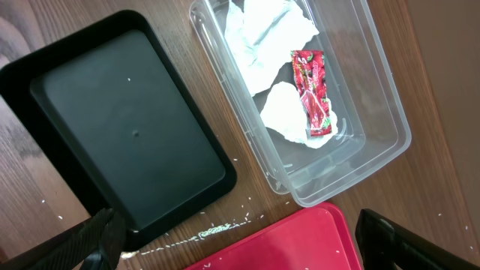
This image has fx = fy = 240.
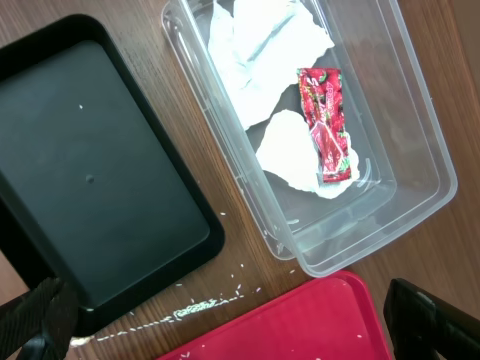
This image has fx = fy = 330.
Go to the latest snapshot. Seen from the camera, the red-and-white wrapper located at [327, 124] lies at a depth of 37.8 centimeters.
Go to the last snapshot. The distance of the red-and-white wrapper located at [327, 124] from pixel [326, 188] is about 7.4 centimeters.
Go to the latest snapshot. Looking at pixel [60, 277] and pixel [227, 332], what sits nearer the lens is pixel [60, 277].
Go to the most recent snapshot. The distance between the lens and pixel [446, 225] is 46.3 centimeters.
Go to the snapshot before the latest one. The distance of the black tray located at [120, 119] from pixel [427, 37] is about 54.8 centimeters.
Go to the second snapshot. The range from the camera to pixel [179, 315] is 37.4 centimeters.
